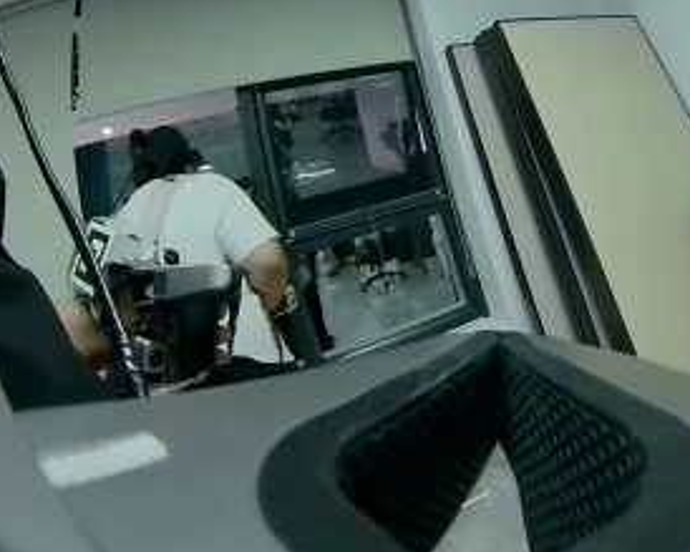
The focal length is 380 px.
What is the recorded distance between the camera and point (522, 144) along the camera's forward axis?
1470mm

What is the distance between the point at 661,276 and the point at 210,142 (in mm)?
2138

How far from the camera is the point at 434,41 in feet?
5.338

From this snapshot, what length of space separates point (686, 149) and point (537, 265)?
94.3 cm

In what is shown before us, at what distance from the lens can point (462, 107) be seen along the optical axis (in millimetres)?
1655

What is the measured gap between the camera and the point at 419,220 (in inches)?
80.94

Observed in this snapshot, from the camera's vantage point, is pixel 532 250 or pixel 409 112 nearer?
pixel 532 250

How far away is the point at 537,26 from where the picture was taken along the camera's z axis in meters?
1.271

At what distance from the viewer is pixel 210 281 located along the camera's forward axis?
0.375 m

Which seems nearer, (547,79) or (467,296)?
(547,79)

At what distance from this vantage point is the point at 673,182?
1.207 metres

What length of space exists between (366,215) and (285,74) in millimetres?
837

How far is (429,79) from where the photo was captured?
70.44 inches

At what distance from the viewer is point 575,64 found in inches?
49.36

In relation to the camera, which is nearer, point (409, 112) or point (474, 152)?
point (474, 152)

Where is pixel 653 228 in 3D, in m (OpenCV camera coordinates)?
(1.218, -0.115, 1.202)

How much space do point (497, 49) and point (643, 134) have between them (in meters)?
0.800

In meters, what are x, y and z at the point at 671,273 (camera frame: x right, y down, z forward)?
(1.273, 0.087, 1.190)

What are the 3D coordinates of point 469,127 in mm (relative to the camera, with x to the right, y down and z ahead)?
(569, -701, 1667)

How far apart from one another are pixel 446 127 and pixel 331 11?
3.022 ft

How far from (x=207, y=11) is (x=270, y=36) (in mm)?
373
